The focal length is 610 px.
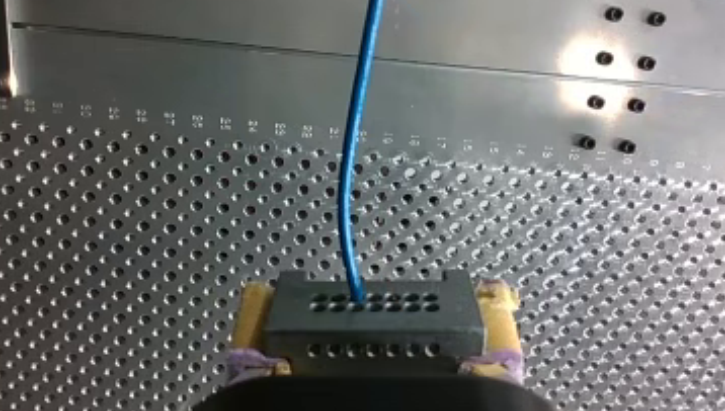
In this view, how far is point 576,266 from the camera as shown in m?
0.482

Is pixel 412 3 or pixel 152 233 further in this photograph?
pixel 152 233

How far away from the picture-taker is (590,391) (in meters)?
0.515

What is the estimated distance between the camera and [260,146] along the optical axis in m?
0.453

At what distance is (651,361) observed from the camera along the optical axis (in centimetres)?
50.7

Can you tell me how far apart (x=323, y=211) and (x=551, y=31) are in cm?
21.0

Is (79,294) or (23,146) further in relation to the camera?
(79,294)

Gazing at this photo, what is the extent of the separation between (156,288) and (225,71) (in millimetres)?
182

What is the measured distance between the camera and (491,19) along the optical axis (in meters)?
0.427

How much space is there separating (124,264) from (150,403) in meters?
0.129

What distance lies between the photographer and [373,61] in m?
0.435

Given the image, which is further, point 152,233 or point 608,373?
point 608,373

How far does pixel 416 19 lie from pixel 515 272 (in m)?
0.209

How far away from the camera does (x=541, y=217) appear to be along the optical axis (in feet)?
1.541

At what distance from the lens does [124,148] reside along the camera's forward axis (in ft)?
1.486

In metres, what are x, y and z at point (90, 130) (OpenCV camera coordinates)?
(-0.198, -0.054, 0.449)

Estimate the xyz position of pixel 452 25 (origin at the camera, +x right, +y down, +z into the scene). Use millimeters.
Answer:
(63, -126, 428)
